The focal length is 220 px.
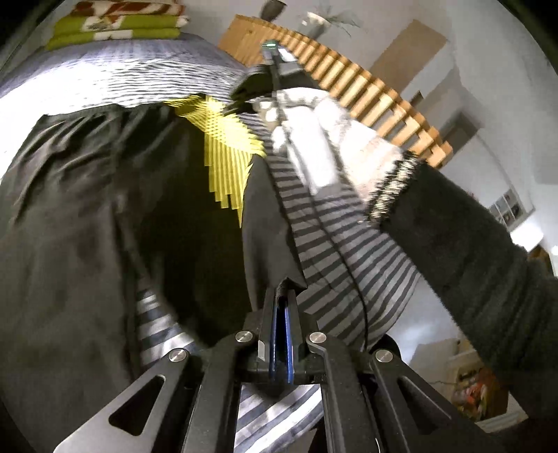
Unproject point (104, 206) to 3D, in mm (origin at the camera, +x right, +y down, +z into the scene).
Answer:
(-205, -35, 186)

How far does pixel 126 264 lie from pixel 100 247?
0.036 meters

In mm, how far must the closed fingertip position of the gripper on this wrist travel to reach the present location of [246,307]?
108

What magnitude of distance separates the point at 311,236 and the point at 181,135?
0.279 meters

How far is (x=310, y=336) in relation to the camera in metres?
0.077

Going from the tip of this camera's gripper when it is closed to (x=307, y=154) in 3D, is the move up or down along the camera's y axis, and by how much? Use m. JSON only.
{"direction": "up", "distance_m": 0.115}

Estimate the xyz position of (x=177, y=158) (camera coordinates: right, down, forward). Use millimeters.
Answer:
(-155, -118, 283)

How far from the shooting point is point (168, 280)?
194 mm

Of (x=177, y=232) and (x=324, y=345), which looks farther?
(x=177, y=232)

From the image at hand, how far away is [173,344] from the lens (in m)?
0.162

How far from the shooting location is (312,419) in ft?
0.581

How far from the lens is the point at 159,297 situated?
17.9cm

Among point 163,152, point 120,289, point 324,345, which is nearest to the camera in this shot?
point 324,345

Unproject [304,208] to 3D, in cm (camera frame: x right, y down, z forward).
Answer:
(4.1, -4.7, 35.8)

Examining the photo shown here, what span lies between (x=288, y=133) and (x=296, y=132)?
11 millimetres

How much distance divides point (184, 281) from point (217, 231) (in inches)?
3.05

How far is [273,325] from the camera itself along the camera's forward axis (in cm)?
8.5

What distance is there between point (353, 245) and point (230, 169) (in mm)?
250

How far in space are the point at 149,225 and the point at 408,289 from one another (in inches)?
18.63

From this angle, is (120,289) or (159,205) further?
(159,205)

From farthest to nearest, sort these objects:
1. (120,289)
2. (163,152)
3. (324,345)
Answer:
(163,152)
(120,289)
(324,345)

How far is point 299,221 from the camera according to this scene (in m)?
0.334

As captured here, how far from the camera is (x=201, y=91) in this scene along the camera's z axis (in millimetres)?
435

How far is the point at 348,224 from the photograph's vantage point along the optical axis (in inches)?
15.83

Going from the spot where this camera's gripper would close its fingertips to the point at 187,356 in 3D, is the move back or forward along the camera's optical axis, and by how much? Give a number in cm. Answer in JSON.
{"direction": "back", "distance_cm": 6.9}

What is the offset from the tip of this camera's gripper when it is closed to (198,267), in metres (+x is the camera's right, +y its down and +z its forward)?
(-0.089, -0.002, 0.089)

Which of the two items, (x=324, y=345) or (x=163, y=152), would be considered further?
(x=163, y=152)
